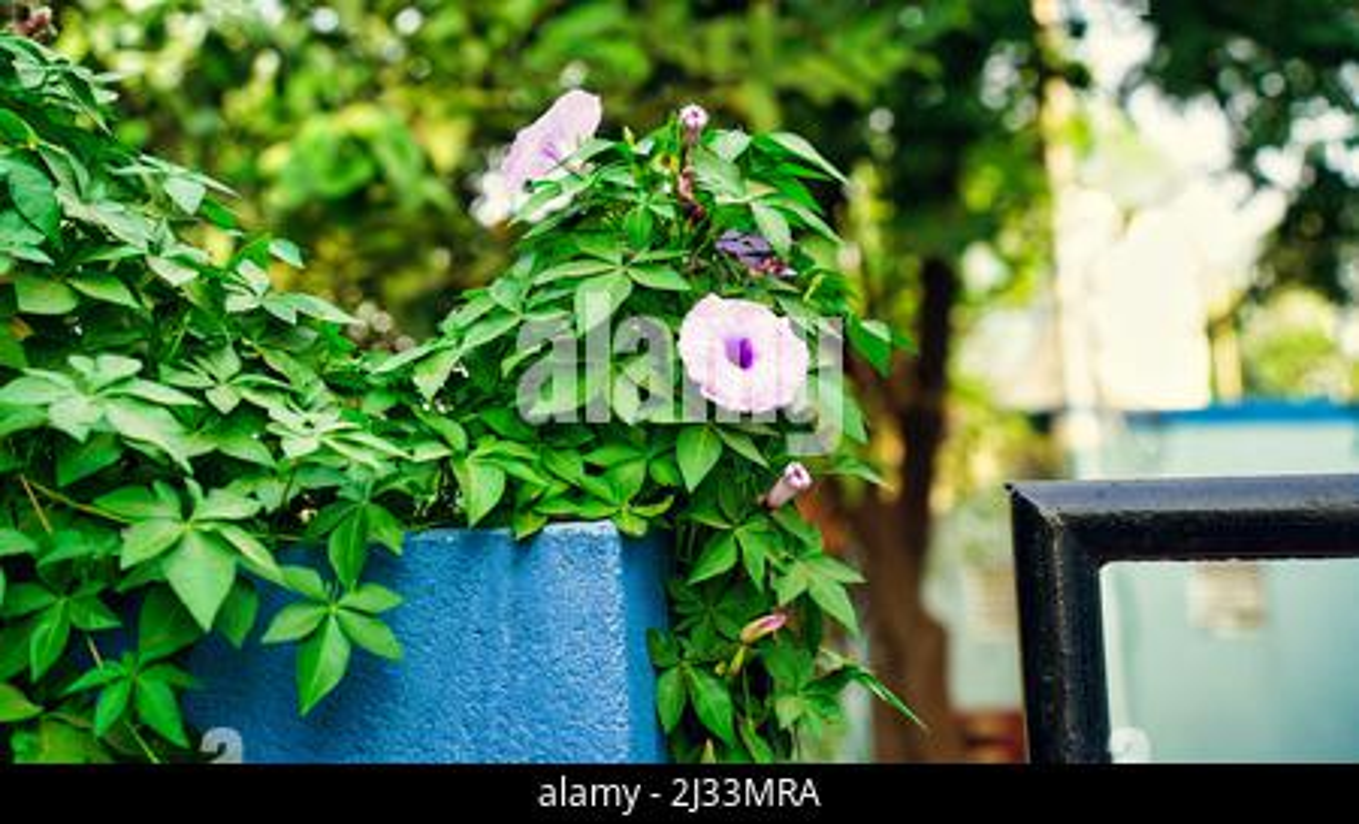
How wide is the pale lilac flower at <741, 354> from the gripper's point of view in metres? It measures about 0.08 m.
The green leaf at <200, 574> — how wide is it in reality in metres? Somewhere near 0.04 m.
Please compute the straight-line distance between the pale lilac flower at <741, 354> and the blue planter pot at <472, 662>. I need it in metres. They're about 0.25 m apart.
